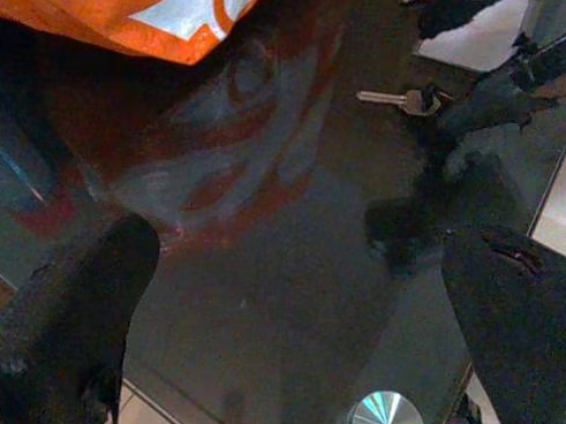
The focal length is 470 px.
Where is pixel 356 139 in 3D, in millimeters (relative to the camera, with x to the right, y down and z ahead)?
(38, -38, 247)

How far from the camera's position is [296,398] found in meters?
0.192

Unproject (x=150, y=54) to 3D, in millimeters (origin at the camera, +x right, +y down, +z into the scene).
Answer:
(-72, -85, 247)

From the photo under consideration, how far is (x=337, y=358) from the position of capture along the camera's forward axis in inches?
7.79

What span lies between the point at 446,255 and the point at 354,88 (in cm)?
17.8

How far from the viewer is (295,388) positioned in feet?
0.635

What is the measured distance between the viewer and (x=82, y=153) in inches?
10.00

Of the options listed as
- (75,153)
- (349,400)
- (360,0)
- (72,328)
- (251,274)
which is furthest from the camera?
(360,0)

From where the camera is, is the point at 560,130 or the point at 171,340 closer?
the point at 171,340

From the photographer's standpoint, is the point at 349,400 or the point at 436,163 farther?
the point at 436,163

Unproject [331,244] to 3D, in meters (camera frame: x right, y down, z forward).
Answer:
(0.022, 0.015, 0.222)

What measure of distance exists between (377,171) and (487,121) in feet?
0.182

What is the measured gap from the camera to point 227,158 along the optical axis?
0.815 feet

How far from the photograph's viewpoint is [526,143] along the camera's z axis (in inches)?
9.35

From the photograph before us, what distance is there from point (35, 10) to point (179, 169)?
111 mm

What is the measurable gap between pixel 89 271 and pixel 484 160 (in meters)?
0.211

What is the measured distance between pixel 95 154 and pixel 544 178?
0.230m

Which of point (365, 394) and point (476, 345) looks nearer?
point (476, 345)

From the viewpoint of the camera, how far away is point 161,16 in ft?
0.788

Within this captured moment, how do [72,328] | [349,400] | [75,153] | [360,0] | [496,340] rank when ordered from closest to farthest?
1. [72,328]
2. [496,340]
3. [349,400]
4. [75,153]
5. [360,0]

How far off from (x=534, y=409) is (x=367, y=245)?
0.146m

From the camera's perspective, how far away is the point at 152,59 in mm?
284

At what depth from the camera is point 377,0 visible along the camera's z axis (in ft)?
0.967
